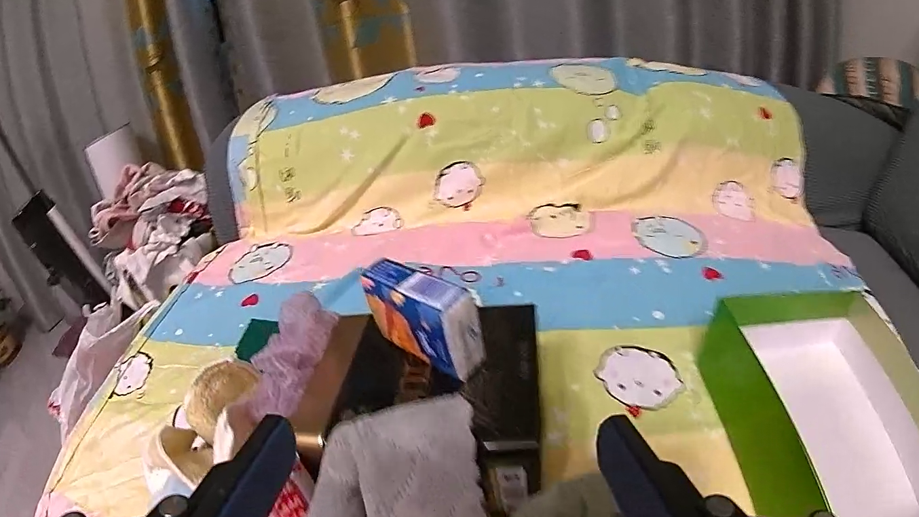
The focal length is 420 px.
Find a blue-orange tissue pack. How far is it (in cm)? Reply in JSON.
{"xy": [429, 326], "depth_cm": 21.5}
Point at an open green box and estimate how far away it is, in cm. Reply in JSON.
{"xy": [741, 393], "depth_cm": 24.7}
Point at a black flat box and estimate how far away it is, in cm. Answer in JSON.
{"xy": [510, 366], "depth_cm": 23.7}
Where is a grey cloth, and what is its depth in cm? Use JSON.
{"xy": [408, 488], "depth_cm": 18.4}
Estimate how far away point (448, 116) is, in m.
0.56
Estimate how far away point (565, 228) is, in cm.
52.5
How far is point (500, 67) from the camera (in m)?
0.61
